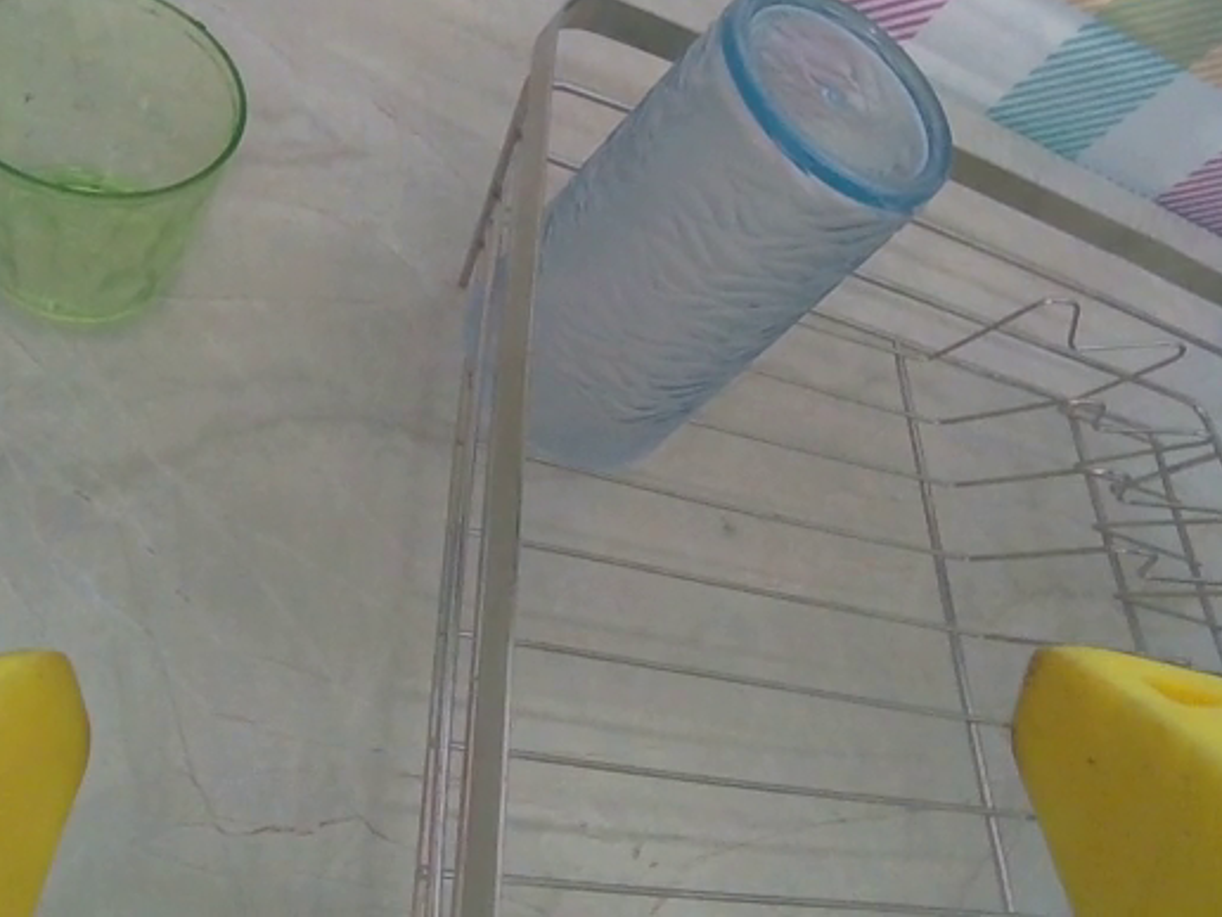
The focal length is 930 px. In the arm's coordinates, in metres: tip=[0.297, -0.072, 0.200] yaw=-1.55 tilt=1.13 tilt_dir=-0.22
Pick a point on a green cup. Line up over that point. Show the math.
Green cup: at (81, 136)
Going straight down, the gripper lands at: (210, 883)
Gap right in the image ≈ -0.084 m
Gap up in the image ≈ 0.201 m
Image right, in the arm's axes = (cos(yaw), sin(yaw)) = (cos(-1.55), sin(-1.55)) = (0.021, -1.000)
Image up, in the arm's axes = (-sin(yaw), cos(yaw)) = (1.000, 0.021)
Move = gap right · image right + gap up · image up = -0.084 · (0.021, -1.000) + 0.201 · (1.000, 0.021) = (0.199, 0.088) m
Goal = tip + move = (0.297, -0.072) + (0.199, 0.088) = (0.496, 0.016) m
Length of the move = √(0.199² + 0.088²) = 0.218 m
Lined up to begin with (within 0.02 m)? 0.218 ≥ 0.02, so no
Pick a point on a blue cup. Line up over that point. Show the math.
Blue cup: at (709, 231)
Going straight down, the gripper lands at: (210, 883)
Gap right in the image ≈ 0.066 m
Gap up in the image ≈ 0.126 m
Image right, in the arm's axes = (cos(yaw), sin(yaw)) = (cos(-1.55), sin(-1.55)) = (0.021, -1.000)
Image up, in the arm's axes = (-sin(yaw), cos(yaw)) = (1.000, 0.021)
Move = gap right · image right + gap up · image up = 0.066 · (0.021, -1.000) + 0.126 · (1.000, 0.021) = (0.127, -0.063) m
Goal = tip + move = (0.297, -0.072) + (0.127, -0.063) = (0.424, -0.135) m
Length of the move = √(0.127² + (-0.063)²) = 0.142 m
Lined up to begin with (within 0.02 m)? 0.142 ≥ 0.02, so no
